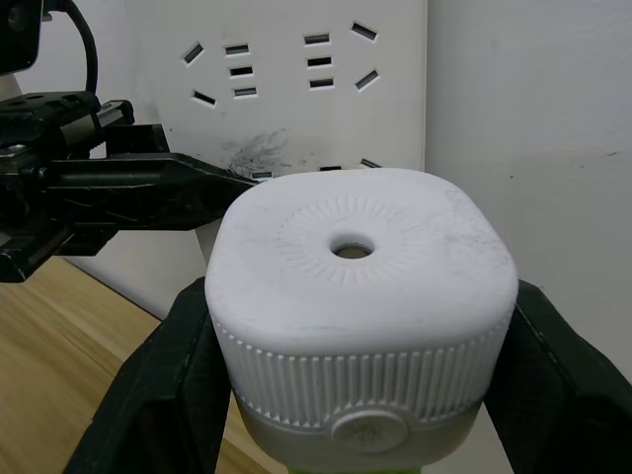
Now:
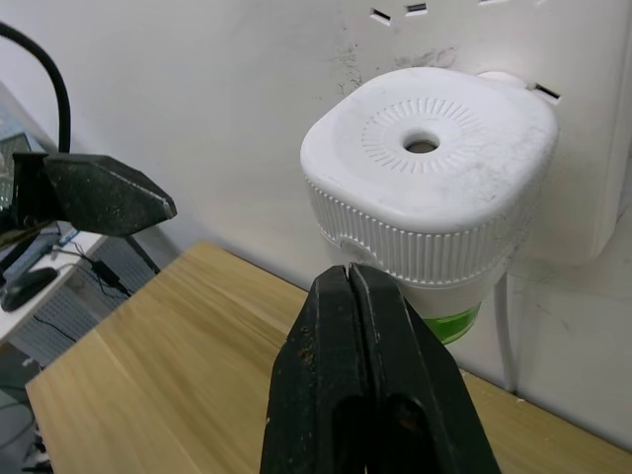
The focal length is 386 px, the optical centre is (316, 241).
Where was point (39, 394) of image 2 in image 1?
out of view
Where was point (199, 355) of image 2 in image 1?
[1, 374]
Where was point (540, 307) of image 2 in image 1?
hidden
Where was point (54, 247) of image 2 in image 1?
out of view
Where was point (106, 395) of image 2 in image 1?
out of view
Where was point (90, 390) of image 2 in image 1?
out of view
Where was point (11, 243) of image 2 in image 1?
out of view
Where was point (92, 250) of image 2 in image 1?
out of view
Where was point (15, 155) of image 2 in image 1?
out of view
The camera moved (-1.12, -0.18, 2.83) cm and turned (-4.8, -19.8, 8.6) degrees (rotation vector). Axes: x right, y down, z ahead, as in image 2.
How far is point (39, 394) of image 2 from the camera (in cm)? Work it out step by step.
In image 1: out of view, so can't triangulate
Depth by eye ≈ 48.6 cm
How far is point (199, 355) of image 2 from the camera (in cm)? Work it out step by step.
In image 1: (1, 374)
Lens distortion: small
Corrected for the turn = (1, 374) rotated by (4.8, 19.8, -8.6) degrees = (200, 347)
Shift in y = 347 − 355 = -8 px, too small to triangulate
Depth by eye ≈ 44.5 cm
